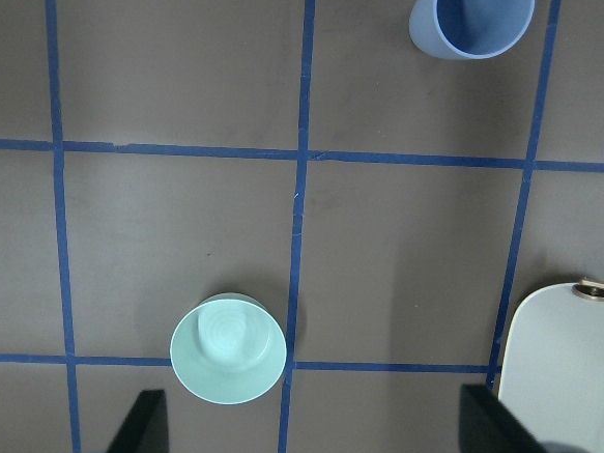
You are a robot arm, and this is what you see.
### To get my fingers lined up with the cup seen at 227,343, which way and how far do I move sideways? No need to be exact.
3 inches left

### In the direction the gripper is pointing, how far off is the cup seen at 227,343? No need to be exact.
14 inches

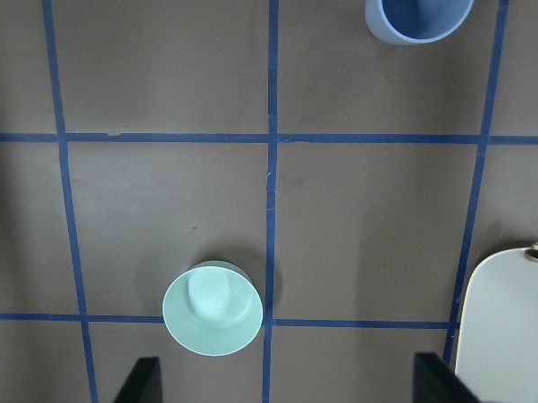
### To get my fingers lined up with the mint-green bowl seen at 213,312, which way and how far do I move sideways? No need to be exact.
3 inches left

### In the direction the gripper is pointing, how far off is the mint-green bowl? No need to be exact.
14 inches

